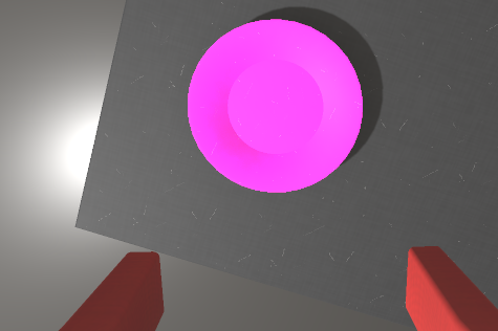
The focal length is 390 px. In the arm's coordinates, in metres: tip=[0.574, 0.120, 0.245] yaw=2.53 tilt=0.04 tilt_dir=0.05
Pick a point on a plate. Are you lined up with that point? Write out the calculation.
Plate: pixel (275, 106)
Where the gripper would land: (291, 108)
Error right in the image ≈ -0.017 m
Error up in the image ≈ 0.003 m
Image right, in the arm's axes = (cos(yaw), sin(yaw)) = (cos(2.53), sin(2.53)) = (-0.819, 0.574)
Image up, in the arm's axes = (-sin(yaw), cos(yaw)) = (-0.574, -0.819)
Move = error right · image right + error up · image up = -0.017 · (-0.819, 0.574) + 0.003 · (-0.574, -0.819) = (0.012, -0.012) m
New position = tip + move = (0.574, 0.120) + (0.012, -0.012) = (0.586, 0.108) m
Length of the move = √(0.012² + (-0.012)²) = 0.017 m
Lined up (within 0.02 m)? 0.017 < 0.02, so yes
